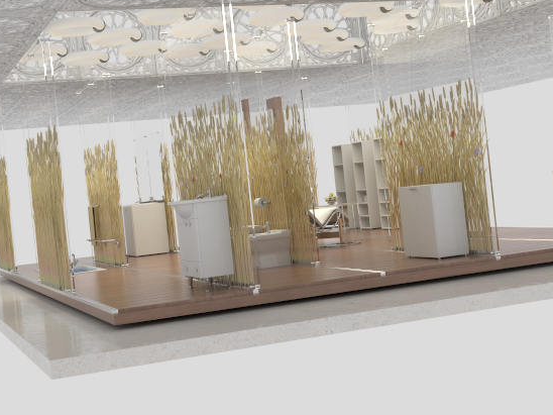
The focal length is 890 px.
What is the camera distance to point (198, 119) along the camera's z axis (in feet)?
27.8

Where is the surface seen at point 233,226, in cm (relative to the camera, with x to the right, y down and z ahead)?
(-38, 17, 794)

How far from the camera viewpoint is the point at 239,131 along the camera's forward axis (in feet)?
25.2

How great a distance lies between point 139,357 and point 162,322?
1125mm

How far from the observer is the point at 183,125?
891cm

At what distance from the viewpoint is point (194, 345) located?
6478 mm

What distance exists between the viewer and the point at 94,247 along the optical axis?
12987 millimetres

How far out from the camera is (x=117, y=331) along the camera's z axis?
7.13 metres

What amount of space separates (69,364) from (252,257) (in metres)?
2.19

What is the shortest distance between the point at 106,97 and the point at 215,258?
4.54 meters

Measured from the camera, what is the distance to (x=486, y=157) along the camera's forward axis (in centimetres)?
879

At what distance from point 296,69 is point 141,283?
2776mm

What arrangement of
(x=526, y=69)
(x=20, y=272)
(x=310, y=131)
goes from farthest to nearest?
(x=526, y=69) > (x=310, y=131) > (x=20, y=272)

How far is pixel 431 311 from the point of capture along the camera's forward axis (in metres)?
7.29

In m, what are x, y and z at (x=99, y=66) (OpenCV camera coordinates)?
(-2.74, -2.19, 13.65)

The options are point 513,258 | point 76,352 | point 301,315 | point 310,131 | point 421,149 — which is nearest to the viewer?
point 76,352

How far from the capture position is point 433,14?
30.2 feet

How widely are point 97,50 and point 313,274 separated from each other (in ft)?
19.4

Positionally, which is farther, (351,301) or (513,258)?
(513,258)

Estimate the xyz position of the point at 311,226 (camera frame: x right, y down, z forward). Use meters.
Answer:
(0.36, 0.20, 9.53)

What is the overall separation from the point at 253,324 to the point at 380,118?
4.14 meters

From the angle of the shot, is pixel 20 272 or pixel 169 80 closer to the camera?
pixel 169 80

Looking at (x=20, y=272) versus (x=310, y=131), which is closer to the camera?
(x=20, y=272)
